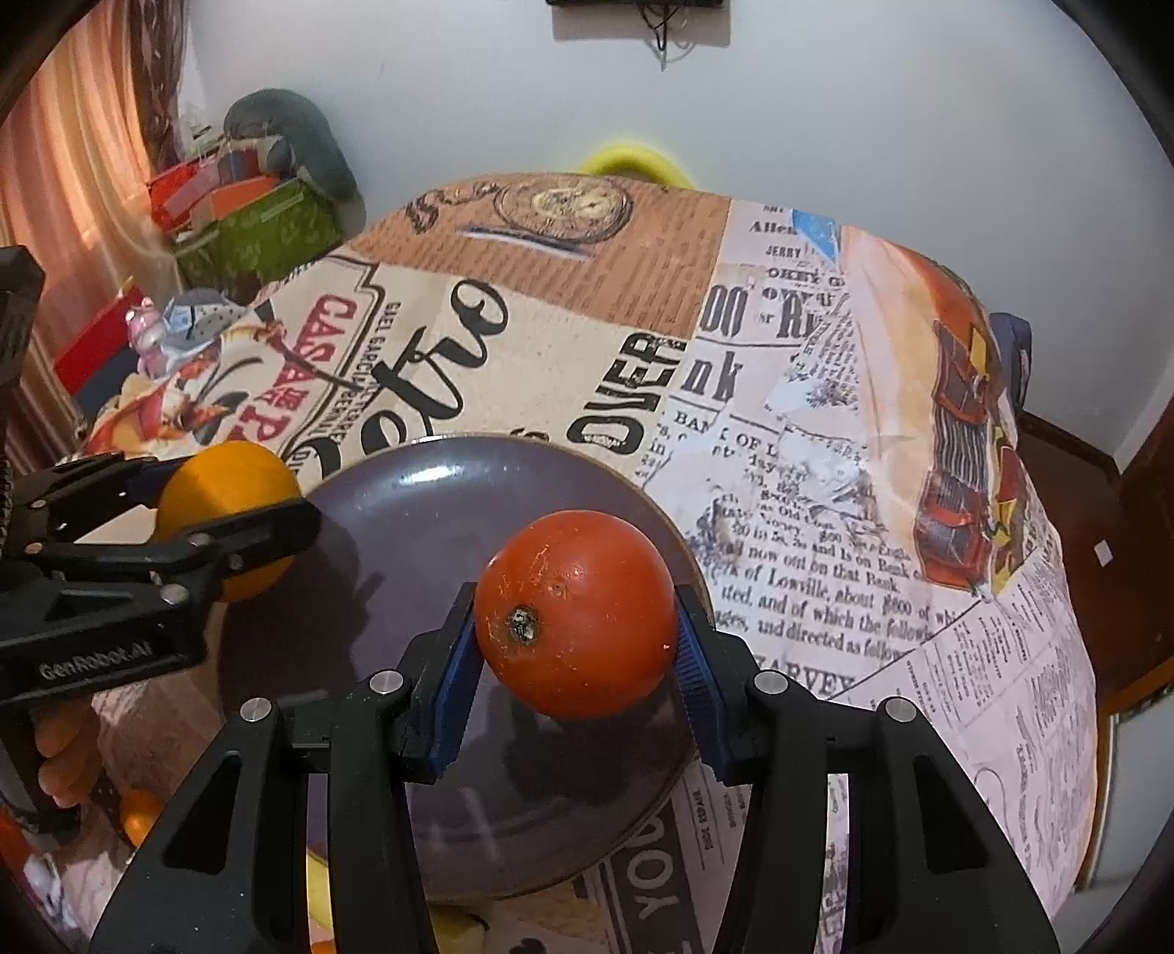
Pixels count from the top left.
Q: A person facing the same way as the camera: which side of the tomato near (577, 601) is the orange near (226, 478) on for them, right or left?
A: left
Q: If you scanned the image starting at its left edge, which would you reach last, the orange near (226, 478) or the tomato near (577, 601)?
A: the tomato
